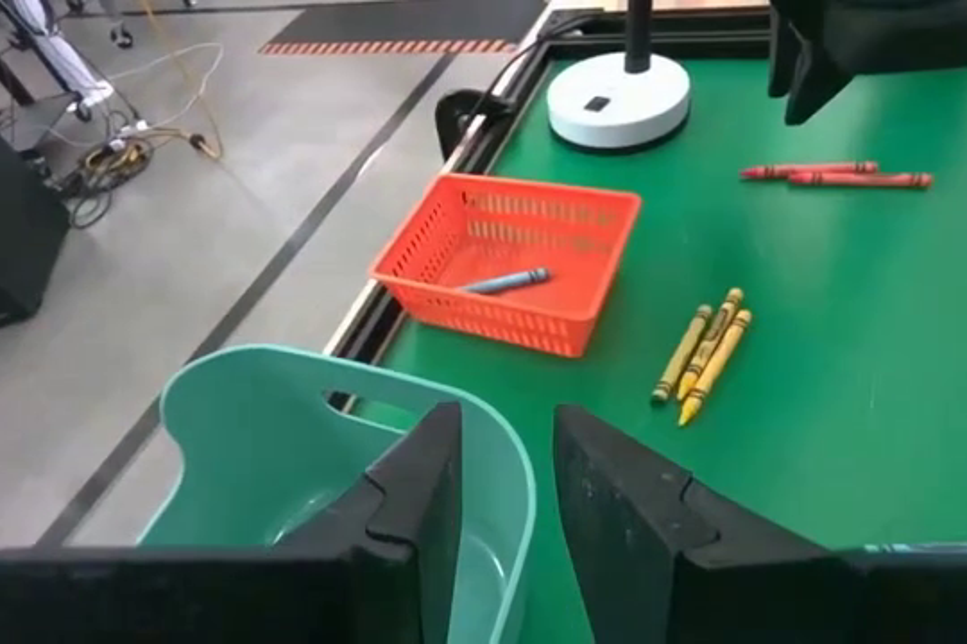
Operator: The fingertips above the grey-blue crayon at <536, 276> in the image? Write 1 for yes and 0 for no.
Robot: 0.
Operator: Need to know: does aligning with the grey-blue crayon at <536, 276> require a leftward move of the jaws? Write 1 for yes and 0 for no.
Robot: 0
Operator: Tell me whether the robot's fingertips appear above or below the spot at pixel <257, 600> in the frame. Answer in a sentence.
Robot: The robot's fingertips appear above the spot at pixel <257, 600> in the frame.
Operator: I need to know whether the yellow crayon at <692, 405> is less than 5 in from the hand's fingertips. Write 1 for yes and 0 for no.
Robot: 0
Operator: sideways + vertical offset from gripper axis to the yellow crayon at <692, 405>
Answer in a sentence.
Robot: Aligning the claw with the yellow crayon at <692, 405> in the end effector's frame takes 4.8 in right and 3.8 in down.
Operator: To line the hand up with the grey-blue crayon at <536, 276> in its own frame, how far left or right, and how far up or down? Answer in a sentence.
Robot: The alignment correction needed for the grey-blue crayon at <536, 276> in the gripper frame is 1.8 in right and 2.0 in down.
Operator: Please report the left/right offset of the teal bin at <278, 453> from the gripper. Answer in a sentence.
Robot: Taken left-right from the claw, the teal bin at <278, 453> is located 4.2 in left.
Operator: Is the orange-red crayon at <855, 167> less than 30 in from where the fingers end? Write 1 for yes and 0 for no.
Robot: 1
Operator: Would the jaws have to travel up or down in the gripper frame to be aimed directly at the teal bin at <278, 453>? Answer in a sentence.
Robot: To aim directly at the teal bin at <278, 453>, the end effector must shift, in its own frame, down.
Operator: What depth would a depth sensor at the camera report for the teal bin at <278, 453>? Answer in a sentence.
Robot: Measured from the camera, the teal bin at <278, 453> is 12.2 in away.
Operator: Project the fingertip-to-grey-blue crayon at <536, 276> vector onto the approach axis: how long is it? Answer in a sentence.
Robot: Moving straight along its axis, the tool tip reaches the level of the grey-blue crayon at <536, 276> after 12.0 in.
